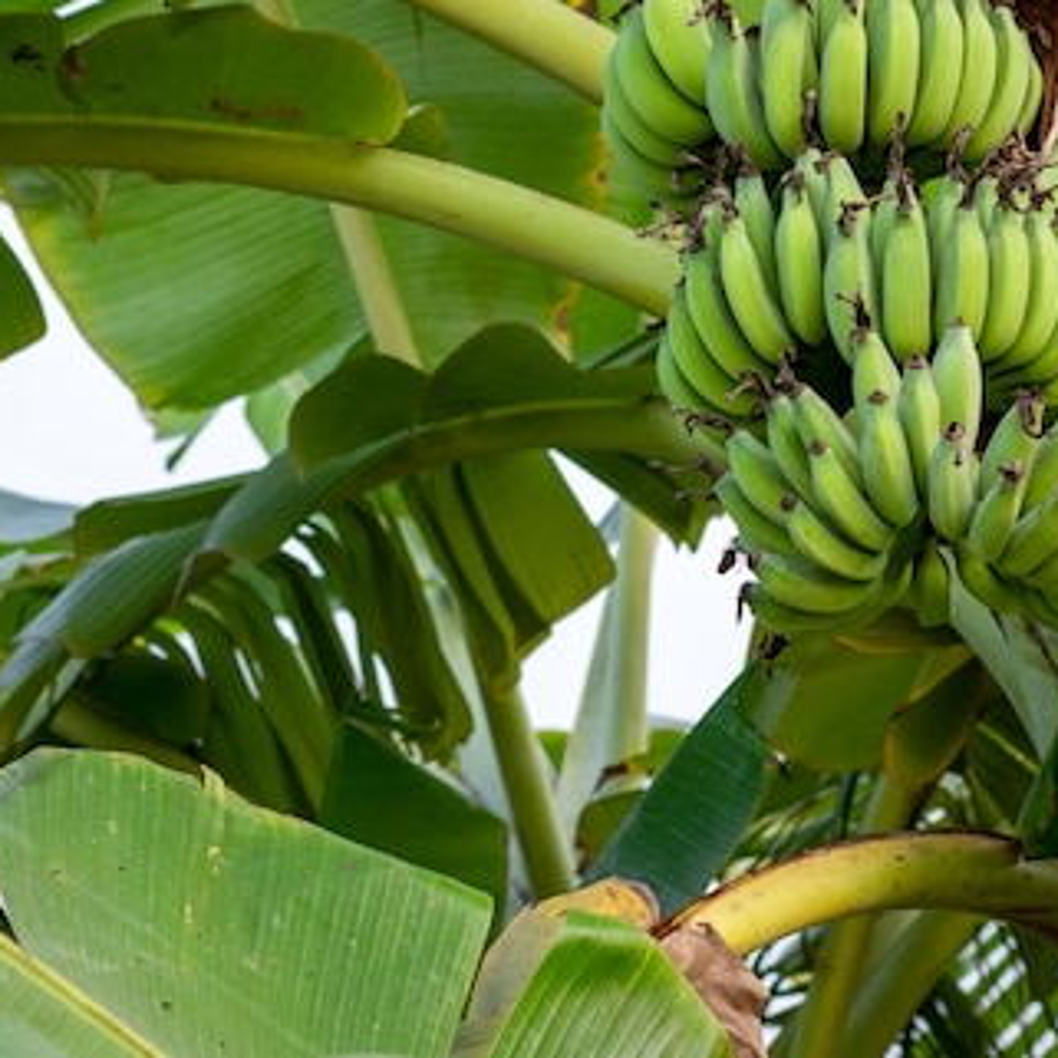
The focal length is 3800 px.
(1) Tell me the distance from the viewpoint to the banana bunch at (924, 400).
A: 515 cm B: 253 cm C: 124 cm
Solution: B
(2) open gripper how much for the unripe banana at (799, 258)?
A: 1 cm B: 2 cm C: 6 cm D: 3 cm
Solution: D
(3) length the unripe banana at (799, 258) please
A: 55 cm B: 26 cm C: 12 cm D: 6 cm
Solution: C
